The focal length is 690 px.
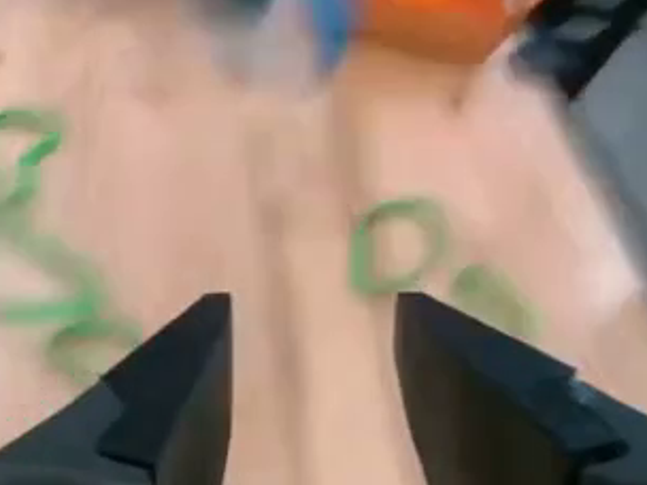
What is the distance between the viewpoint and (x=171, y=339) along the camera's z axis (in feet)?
0.281

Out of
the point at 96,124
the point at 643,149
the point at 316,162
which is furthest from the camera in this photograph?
the point at 643,149

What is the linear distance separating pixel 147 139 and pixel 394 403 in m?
0.181

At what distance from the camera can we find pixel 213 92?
39.7 centimetres

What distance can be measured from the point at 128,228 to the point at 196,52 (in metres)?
0.151

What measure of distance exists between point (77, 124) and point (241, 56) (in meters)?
0.125

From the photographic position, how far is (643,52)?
2569 mm

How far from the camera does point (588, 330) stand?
0.380 metres

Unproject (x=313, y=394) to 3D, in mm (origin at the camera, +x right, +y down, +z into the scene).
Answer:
(-5, 64, 296)

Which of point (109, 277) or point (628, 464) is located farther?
point (109, 277)

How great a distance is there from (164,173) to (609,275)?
0.848 ft

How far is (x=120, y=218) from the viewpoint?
318 millimetres

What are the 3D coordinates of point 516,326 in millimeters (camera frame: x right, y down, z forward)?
(96, 42, 363)

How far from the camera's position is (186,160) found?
0.356 metres

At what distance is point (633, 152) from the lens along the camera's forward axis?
2101mm

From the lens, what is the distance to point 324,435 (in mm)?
287

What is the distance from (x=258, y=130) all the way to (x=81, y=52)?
0.366 ft

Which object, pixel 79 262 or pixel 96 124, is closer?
pixel 79 262

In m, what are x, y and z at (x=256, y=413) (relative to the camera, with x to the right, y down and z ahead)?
(-0.028, 0.069, 0.282)

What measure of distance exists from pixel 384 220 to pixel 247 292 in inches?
3.84

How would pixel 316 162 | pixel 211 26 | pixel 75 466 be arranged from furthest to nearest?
1. pixel 211 26
2. pixel 316 162
3. pixel 75 466

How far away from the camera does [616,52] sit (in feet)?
2.594

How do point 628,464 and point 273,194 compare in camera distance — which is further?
point 273,194
